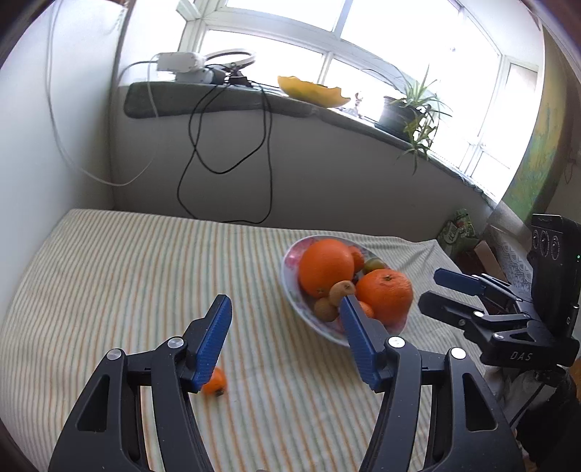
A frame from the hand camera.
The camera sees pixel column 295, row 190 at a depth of 0.564 meters.
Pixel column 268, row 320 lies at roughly 0.230 meters from the camera.
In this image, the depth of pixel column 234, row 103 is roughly 0.390 meters.
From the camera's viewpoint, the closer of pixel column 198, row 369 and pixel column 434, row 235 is pixel column 198, row 369.
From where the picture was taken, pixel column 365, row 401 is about 0.172 meters away.
